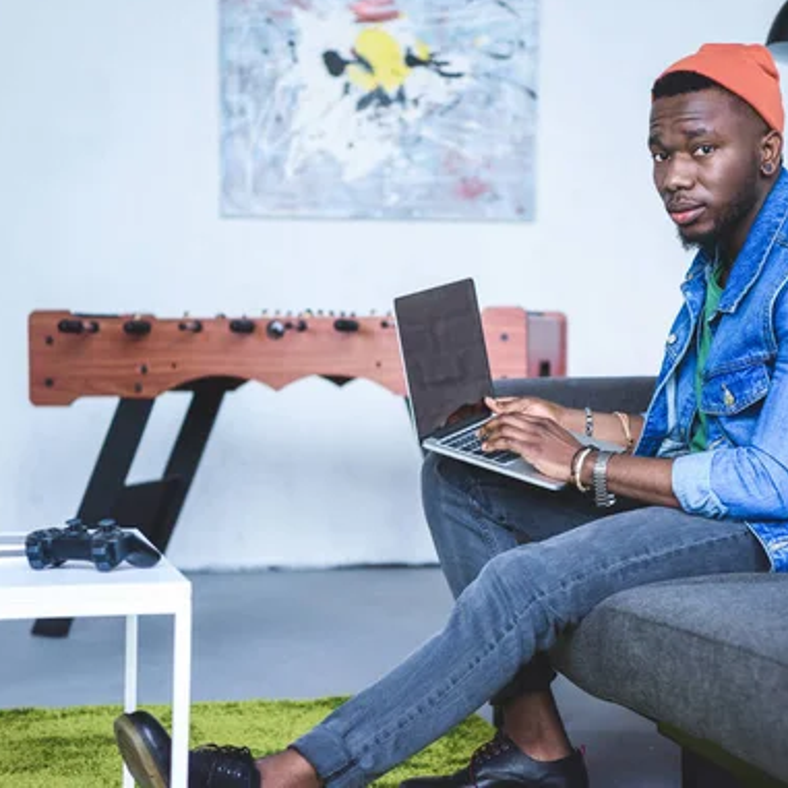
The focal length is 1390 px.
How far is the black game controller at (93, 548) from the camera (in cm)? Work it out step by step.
Edges: (23, 550), (162, 554)
Actual span ≈ 16.0 cm
Apparent span = sqrt((162 - 23)^2 + (554 - 550)^2) = 139 px
Depth = focal length * actual span / apparent span = 1390 * 16.0 / 139 = 160.0 cm
